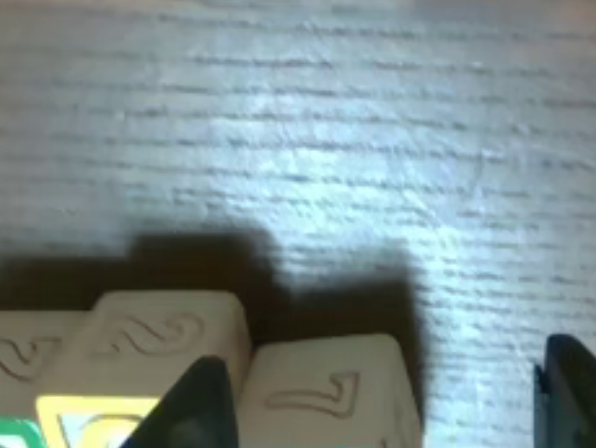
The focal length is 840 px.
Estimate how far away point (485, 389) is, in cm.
17.0
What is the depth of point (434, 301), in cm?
16.3
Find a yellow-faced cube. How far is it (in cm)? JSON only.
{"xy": [151, 332], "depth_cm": 15.8}
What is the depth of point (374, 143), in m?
0.150
